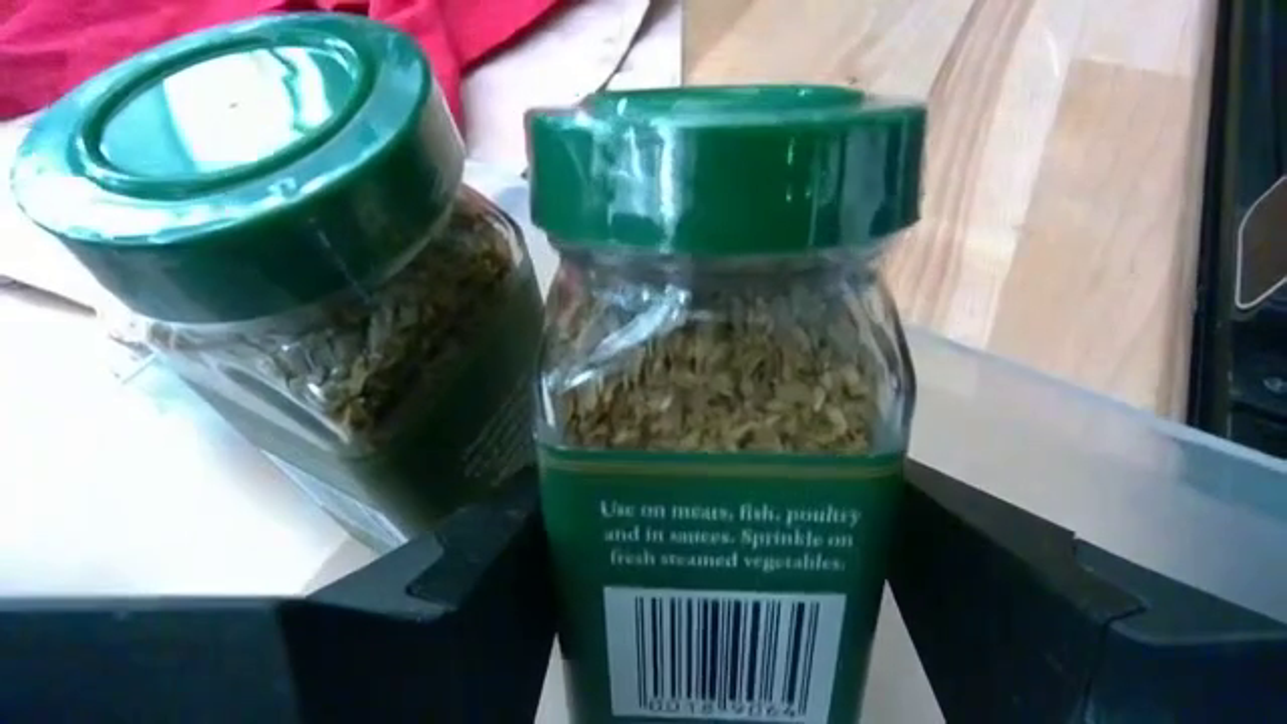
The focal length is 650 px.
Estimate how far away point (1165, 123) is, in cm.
24.1
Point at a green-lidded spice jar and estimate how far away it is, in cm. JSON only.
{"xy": [726, 198], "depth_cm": 5.8}
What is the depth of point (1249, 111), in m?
0.235
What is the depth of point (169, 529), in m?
0.165
